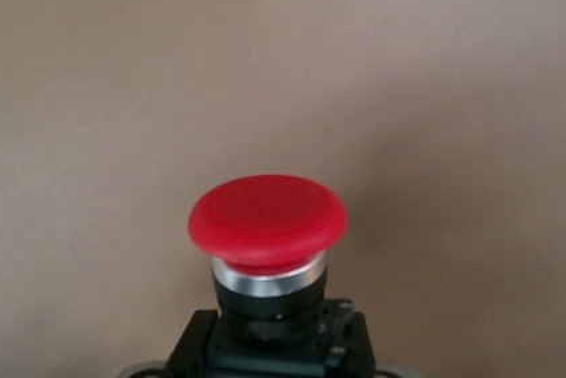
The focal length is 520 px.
gripper aperture needed for the red-capped button, in millimetres? A rough figure will do. Spell it out.
Thirty-nine millimetres

how far away is the red-capped button from the camera in this shot
[millimetres] A rough figure will do. Spell it out.
One hundred twenty-five millimetres

